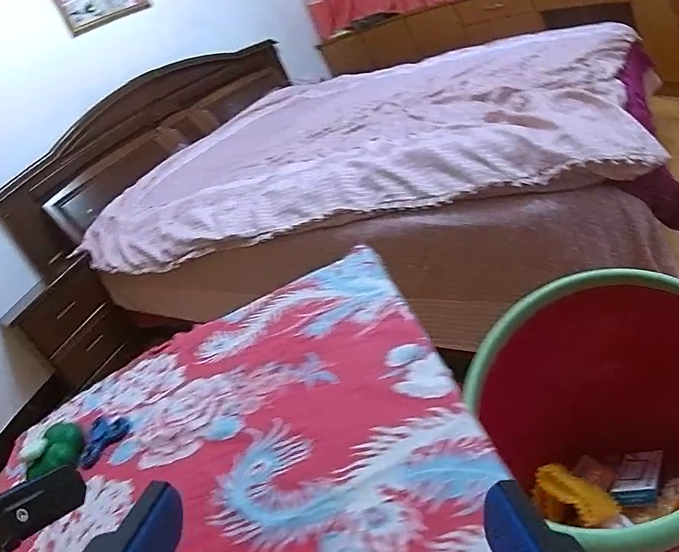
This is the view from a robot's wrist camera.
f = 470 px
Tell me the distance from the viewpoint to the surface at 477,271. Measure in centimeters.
approx. 79.2cm

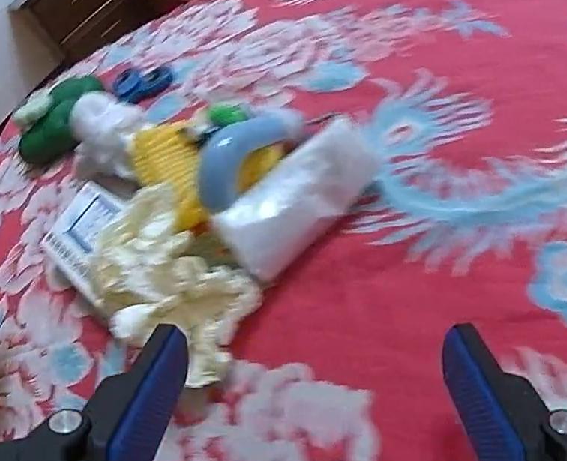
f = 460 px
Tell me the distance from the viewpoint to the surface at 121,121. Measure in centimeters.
approx. 25.9cm

